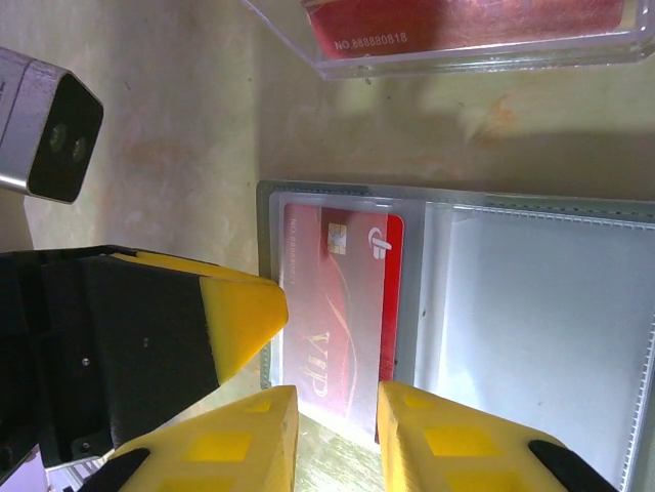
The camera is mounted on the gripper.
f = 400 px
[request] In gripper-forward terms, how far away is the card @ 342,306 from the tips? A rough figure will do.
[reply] 2 inches.
